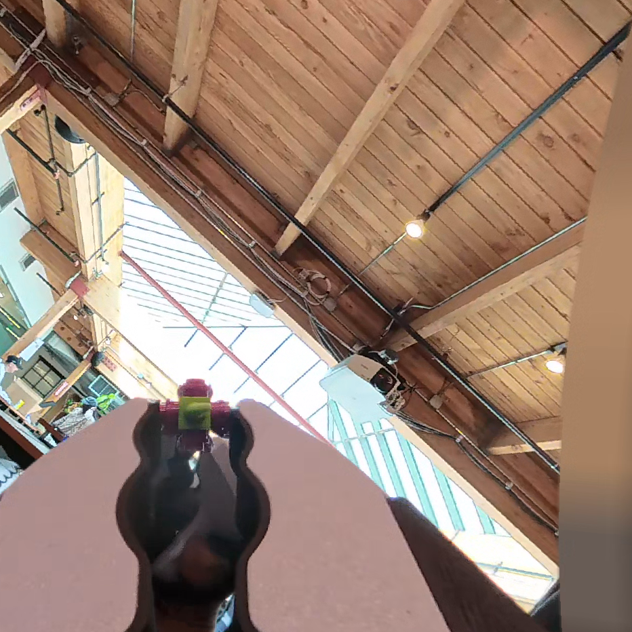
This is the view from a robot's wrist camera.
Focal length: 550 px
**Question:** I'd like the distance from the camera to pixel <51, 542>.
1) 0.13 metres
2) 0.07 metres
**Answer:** 2

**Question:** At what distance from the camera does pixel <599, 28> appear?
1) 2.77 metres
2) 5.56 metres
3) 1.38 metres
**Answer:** 1

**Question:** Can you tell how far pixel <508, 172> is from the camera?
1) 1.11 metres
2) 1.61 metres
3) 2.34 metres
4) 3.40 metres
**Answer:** 4

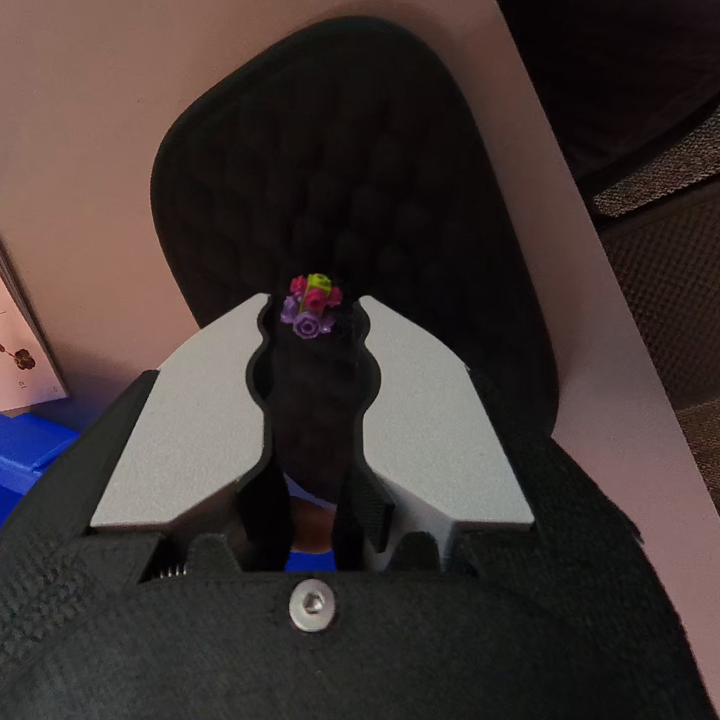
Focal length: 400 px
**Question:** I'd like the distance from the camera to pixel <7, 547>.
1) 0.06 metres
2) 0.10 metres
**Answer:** 1

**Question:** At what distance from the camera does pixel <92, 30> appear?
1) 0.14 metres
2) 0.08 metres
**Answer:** 1

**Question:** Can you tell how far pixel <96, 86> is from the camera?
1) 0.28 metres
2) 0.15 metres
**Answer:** 2

